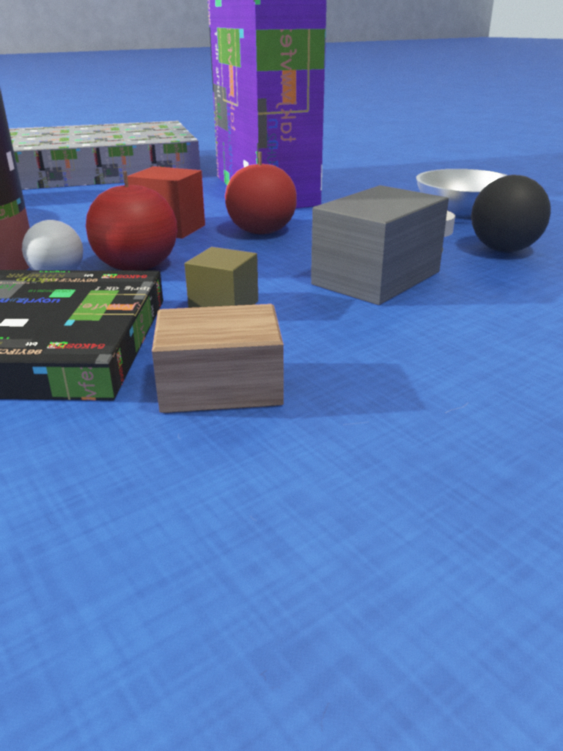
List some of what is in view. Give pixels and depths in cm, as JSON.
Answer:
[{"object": "cube", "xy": [222, 279], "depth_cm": 36.6}, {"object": "ball", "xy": [511, 213], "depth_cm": 44.7}]

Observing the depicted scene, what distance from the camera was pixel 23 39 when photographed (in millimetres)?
3115

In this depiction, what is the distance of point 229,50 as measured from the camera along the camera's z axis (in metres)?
0.586

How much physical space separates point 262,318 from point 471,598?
0.512ft

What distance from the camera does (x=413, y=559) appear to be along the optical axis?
0.694 ft

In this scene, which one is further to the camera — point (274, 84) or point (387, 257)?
point (274, 84)

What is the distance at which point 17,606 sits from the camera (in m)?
0.195

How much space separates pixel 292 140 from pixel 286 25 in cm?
9.1

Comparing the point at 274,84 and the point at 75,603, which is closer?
the point at 75,603

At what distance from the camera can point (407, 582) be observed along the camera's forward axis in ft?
0.666

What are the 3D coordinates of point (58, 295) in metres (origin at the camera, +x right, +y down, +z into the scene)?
(-0.128, -0.046, 0.357)

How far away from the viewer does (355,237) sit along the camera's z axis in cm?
38.7

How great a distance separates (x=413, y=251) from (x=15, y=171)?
0.280 m

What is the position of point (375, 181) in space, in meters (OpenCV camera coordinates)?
(0.104, -0.215, 0.691)

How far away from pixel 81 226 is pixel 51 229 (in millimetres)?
139

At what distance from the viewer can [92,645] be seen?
18.3cm

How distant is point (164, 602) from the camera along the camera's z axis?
197 millimetres

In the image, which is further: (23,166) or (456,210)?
(23,166)
